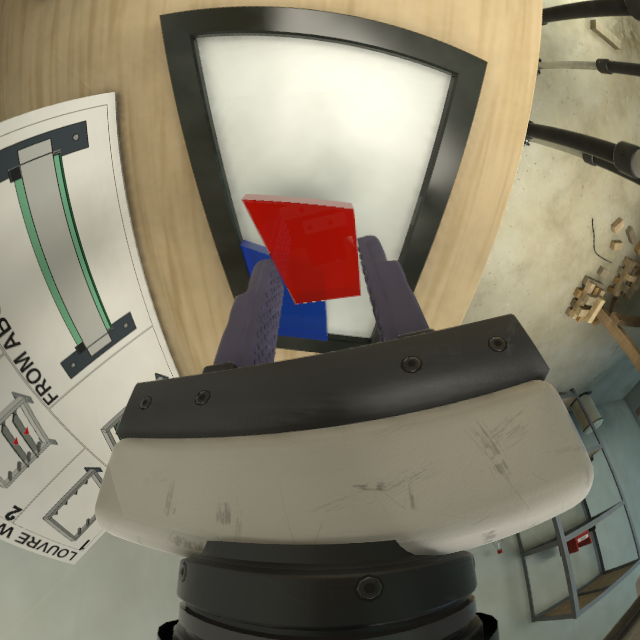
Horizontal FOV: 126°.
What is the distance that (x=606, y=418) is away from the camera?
6.942 feet

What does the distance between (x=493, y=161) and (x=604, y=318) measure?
6.428 feet

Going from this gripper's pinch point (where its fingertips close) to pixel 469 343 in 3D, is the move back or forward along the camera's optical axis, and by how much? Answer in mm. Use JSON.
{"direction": "back", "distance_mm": 91}

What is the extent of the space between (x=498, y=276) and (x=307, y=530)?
1.48 meters

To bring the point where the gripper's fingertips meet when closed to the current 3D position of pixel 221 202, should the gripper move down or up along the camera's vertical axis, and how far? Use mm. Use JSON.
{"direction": "up", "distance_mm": 49}

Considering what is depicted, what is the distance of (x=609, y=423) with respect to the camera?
6.747 ft

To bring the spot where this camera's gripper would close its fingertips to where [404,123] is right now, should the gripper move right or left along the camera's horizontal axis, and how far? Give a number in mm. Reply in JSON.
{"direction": "right", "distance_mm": 54}

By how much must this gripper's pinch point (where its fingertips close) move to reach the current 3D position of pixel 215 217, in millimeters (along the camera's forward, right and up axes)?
(32, -71, 41)

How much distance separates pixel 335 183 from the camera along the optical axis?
17.7 centimetres

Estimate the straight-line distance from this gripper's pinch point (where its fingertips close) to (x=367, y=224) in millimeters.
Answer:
69

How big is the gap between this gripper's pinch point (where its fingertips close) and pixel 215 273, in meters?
0.12

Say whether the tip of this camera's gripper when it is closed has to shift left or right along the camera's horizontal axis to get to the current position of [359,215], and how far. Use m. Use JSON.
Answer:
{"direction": "right", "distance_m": 0.028}

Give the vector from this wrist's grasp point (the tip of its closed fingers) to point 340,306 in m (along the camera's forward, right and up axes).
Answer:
(0.092, 0.018, -0.018)

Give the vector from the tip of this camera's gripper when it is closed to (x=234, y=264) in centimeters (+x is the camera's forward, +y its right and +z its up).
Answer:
(5.6, -6.3, 1.2)

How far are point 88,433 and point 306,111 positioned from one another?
326mm

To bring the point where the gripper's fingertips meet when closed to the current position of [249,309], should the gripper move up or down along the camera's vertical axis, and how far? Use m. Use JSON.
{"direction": "down", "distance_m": 0.025}

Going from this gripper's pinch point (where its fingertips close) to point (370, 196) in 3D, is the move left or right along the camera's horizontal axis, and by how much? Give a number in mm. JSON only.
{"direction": "right", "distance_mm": 35}

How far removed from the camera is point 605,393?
2125 millimetres

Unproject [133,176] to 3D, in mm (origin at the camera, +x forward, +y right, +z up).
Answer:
(170, -141, 109)

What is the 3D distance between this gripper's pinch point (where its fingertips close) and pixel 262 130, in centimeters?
9.6
